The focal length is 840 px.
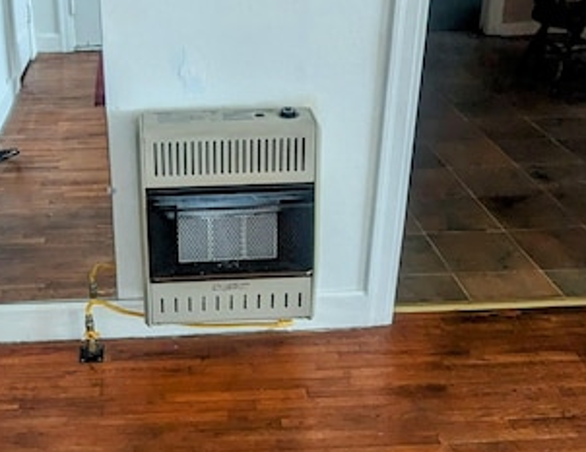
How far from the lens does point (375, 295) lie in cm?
240

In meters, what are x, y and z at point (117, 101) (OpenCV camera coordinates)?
(-0.42, -0.31, 2.12)

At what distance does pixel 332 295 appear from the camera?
2.41 m

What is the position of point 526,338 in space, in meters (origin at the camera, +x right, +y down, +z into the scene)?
(0.67, 0.33, 2.39)

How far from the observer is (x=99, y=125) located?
2212 mm

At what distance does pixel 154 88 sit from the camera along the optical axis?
6.93ft

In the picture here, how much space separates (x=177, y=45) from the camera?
2064 millimetres

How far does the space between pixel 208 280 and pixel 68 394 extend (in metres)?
0.44

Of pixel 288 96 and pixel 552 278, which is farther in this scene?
pixel 552 278

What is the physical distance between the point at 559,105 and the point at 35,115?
2.85m

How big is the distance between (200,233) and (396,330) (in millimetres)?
662

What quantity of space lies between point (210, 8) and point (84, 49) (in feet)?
1.24

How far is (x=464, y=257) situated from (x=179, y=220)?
1.11 m

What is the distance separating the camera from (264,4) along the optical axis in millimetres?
2022

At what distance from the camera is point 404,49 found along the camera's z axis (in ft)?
6.77

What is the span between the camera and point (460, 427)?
2060mm

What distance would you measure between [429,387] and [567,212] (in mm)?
1257

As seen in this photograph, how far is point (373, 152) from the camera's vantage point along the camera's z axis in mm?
2221

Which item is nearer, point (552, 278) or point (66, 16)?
point (66, 16)

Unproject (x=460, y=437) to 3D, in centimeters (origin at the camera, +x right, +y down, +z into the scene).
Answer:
(41, 51, 203)

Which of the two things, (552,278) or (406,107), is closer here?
(406,107)
